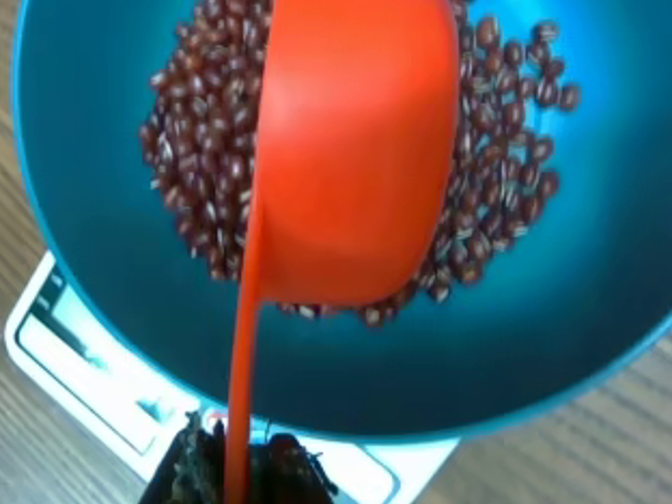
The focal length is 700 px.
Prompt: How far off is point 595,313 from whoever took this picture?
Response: about 16.7 centimeters

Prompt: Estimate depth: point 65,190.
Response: about 17.1 centimeters

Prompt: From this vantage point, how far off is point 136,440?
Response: about 24.7 centimeters

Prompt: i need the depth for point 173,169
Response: about 20.4 centimeters

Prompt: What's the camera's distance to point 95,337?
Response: about 24.8 centimeters

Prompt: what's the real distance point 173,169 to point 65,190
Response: about 4.0 centimeters

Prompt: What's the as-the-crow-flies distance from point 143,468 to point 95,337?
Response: about 5.0 centimeters

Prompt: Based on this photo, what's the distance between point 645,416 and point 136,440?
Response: about 17.1 centimeters

